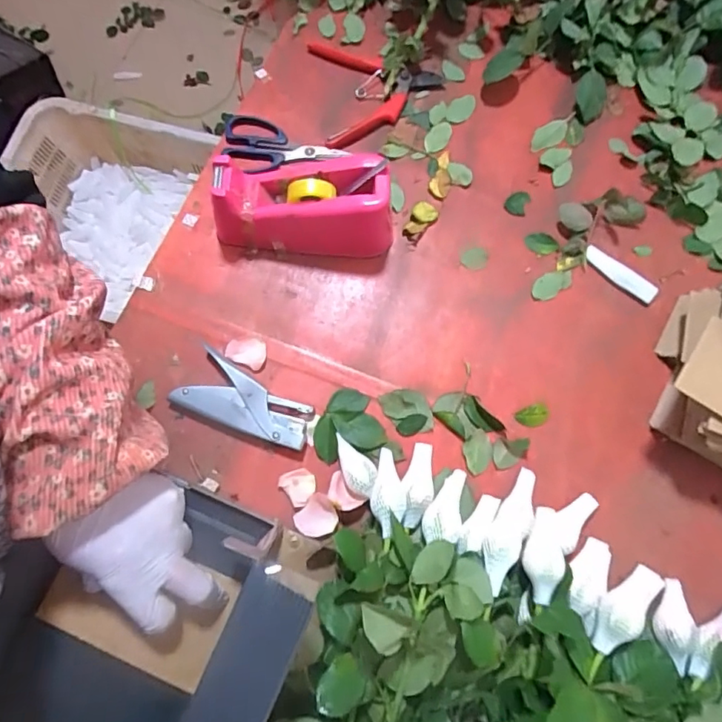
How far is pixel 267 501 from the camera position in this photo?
0.54m

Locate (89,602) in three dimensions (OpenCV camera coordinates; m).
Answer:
(-0.210, 0.184, 0.393)

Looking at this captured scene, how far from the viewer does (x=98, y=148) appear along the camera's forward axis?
1196mm

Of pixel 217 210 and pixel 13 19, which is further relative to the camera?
pixel 13 19

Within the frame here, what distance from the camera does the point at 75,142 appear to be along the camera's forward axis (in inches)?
46.40

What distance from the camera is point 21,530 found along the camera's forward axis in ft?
1.00

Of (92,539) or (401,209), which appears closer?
(92,539)

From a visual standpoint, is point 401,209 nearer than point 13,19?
Yes

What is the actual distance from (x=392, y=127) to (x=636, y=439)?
0.47 meters

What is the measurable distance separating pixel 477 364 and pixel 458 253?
0.14 meters

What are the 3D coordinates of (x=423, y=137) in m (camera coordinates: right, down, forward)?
(0.079, -0.287, 0.625)

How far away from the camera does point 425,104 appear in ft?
2.06

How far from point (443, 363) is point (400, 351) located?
0.05 metres

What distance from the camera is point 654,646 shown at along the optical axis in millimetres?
507

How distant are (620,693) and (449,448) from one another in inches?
9.84

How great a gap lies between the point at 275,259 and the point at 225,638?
39.1cm

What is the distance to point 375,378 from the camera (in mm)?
568

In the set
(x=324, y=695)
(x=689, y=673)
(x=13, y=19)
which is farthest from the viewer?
(x=13, y=19)

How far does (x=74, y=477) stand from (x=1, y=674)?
0.20m

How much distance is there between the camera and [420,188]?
609mm

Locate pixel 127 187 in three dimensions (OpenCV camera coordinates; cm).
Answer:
(-62.0, -46.3, 127.1)

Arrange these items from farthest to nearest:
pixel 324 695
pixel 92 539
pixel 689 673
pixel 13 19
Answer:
pixel 13 19
pixel 689 673
pixel 324 695
pixel 92 539

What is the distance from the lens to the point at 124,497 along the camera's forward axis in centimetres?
34.7
